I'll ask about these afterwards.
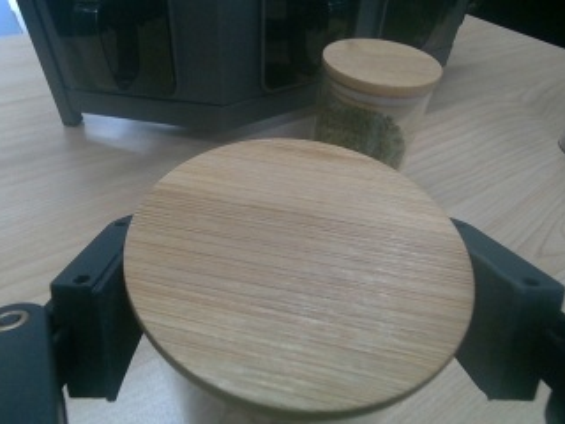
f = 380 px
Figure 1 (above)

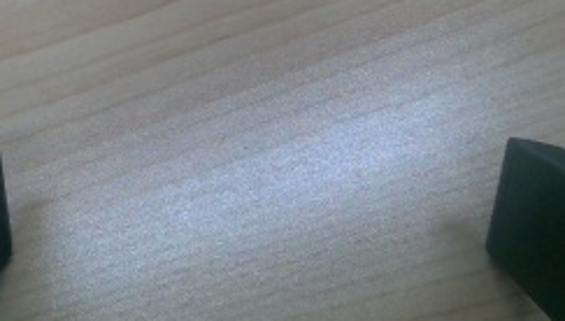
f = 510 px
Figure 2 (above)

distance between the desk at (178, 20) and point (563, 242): 0.09 meters
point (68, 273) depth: 0.09 meters
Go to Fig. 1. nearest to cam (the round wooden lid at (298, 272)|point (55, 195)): the round wooden lid at (298, 272)
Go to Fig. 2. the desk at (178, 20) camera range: 0.12 meters
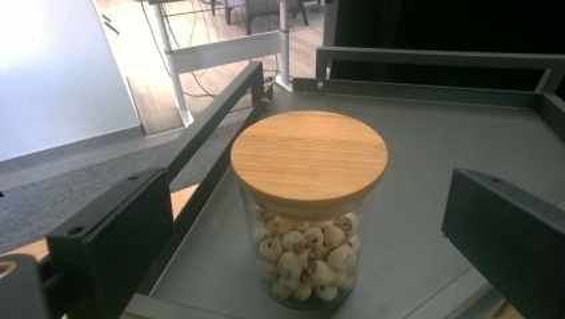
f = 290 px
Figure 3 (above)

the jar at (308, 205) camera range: 0.10 meters
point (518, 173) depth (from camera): 0.23 meters
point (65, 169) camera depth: 1.43 meters
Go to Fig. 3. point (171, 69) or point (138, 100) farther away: point (138, 100)
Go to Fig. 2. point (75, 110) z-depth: 0.11 meters
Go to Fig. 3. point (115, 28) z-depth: 3.37 meters
